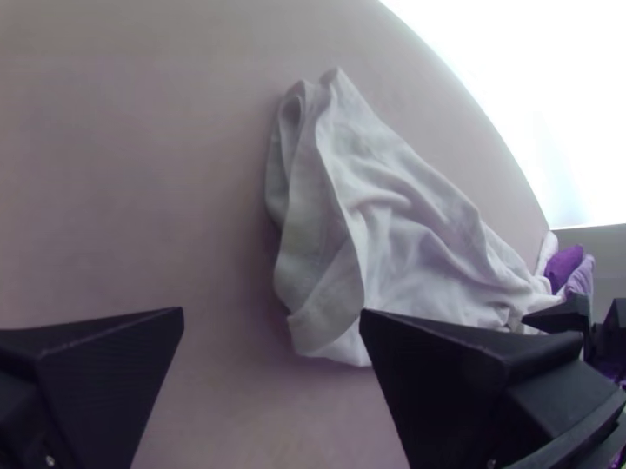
How far is point (360, 126) from me, looking through this camera? Round it. Answer in a sentence.
I'd say 0.18 m.
How far is point (230, 172) from where the picture was taken? Round it. Answer in a sentence.
I'd say 0.16 m.
Is it the case that point (513, 136) is closer to the camera than point (269, 63)?
No.
what depth is point (109, 248) at
Round it. Answer in a sentence.
The camera is 0.12 m from point (109, 248).
Say the depth of point (476, 93). Round it. Answer in a sentence.
Point (476, 93) sits about 0.42 m away.
Please report the distance between the lens and point (476, 252). Round it. Tell me briefly.
About 0.25 m from the camera.
